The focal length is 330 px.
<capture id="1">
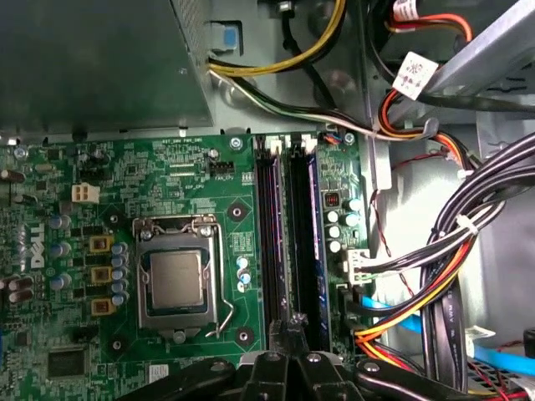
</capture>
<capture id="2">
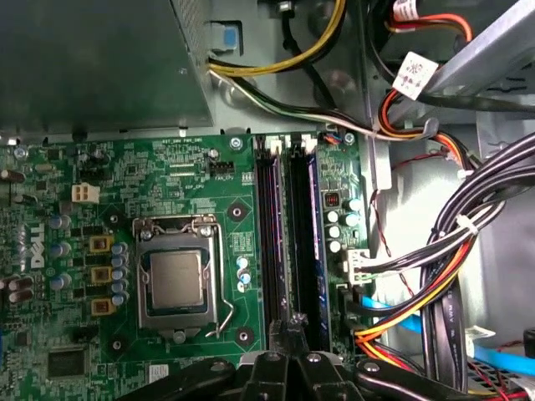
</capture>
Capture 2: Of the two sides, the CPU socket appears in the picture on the left.
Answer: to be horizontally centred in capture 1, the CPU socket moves right.
